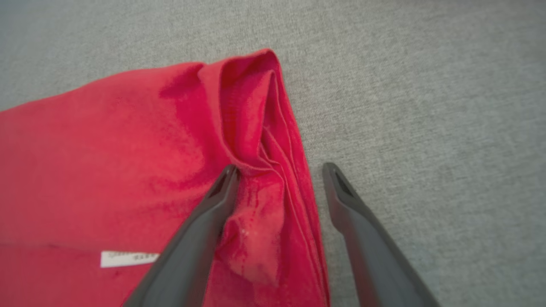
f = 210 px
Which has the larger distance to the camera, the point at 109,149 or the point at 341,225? The point at 109,149.
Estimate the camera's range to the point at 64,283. About 0.099 meters.
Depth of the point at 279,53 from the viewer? About 0.116 meters.
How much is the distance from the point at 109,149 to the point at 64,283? About 0.070 meters.
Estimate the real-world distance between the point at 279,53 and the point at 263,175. About 0.069 meters.
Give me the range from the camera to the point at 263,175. About 0.096 meters.
